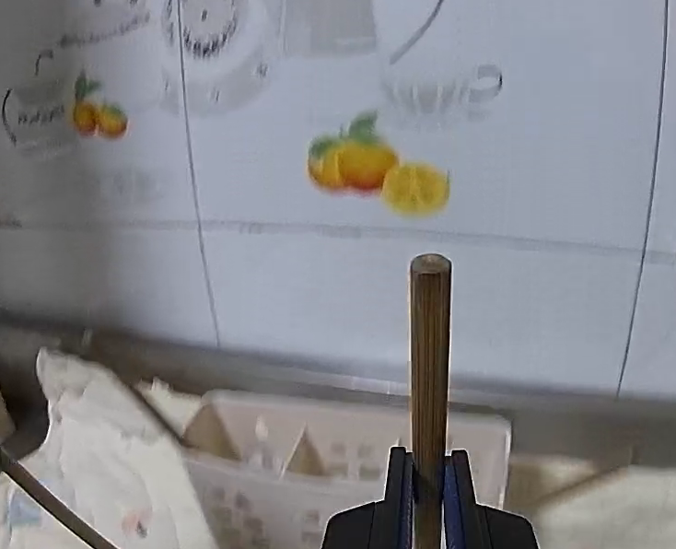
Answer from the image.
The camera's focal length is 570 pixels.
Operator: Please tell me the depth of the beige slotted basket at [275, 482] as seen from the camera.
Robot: 29.2cm
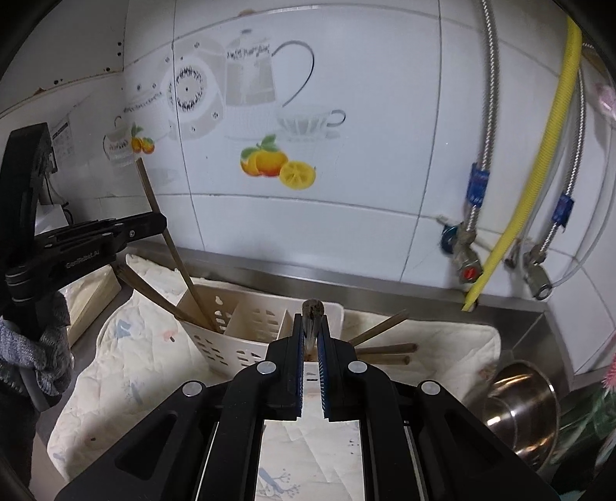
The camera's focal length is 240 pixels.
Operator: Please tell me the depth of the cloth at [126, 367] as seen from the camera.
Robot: 30.0cm
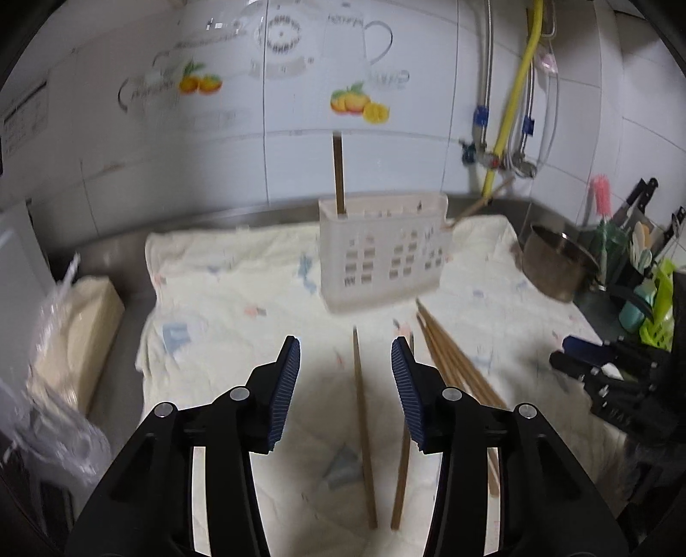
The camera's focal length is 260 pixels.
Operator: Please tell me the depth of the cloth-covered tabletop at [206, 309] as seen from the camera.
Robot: 34.0cm
